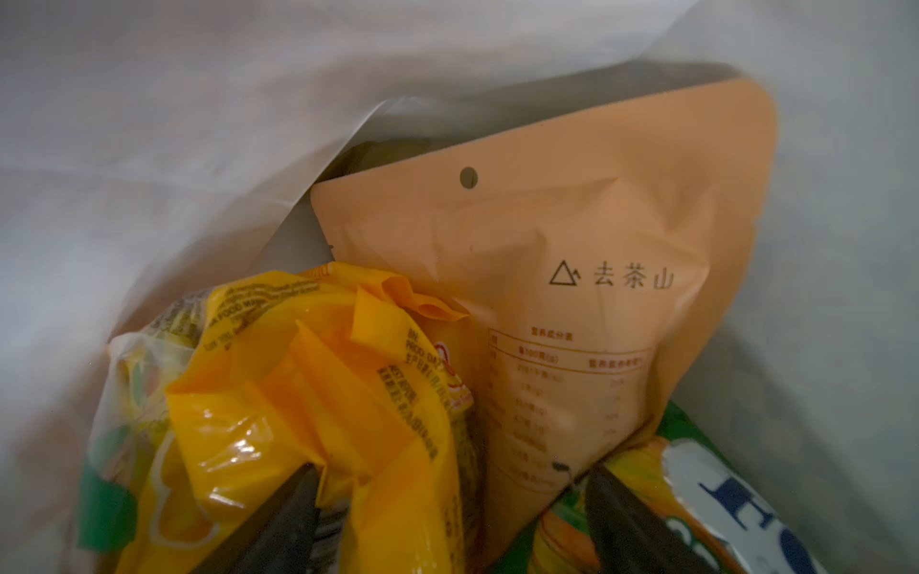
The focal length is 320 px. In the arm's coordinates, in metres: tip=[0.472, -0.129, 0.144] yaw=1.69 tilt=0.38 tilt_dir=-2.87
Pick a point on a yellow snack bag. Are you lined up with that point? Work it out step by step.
Yellow snack bag: pixel (355, 399)
Going straight down, the gripper lands at: (450, 481)
Error right in the picture ~ -0.023 m
Error up in the picture ~ 0.028 m
Picture right, in the arm's axes = (cos(yaw), sin(yaw)) = (cos(1.69), sin(1.69)) = (-0.119, 0.993)
Picture up, in the arm's axes = (-sin(yaw), cos(yaw)) = (-0.993, -0.119)
Move = error right * picture right + error up * picture up = -0.023 * (-0.119, 0.993) + 0.028 * (-0.993, -0.119) = (-0.025, -0.026) m
Target = tip + move = (0.472, -0.129) + (-0.025, -0.026) = (0.447, -0.155) m
Length of the move = sqrt((-0.025)**2 + (-0.026)**2) = 0.036 m
Lined up (within 0.02 m)? 0.036 >= 0.02, so no
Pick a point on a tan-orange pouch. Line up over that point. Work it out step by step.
Tan-orange pouch: pixel (576, 226)
Going straight down, the gripper lands at: (450, 481)
Error right in the picture ~ 0.040 m
Error up in the picture ~ 0.071 m
Picture right, in the arm's axes = (cos(yaw), sin(yaw)) = (cos(1.69), sin(1.69)) = (-0.119, 0.993)
Picture up, in the arm's axes = (-sin(yaw), cos(yaw)) = (-0.993, -0.119)
Move = error right * picture right + error up * picture up = 0.040 * (-0.119, 0.993) + 0.071 * (-0.993, -0.119) = (-0.075, 0.031) m
Target = tip + move = (0.472, -0.129) + (-0.075, 0.031) = (0.397, -0.098) m
Length of the move = sqrt((-0.075)**2 + 0.031**2) = 0.081 m
Lined up to begin with (within 0.02 m)? 0.081 >= 0.02, so no
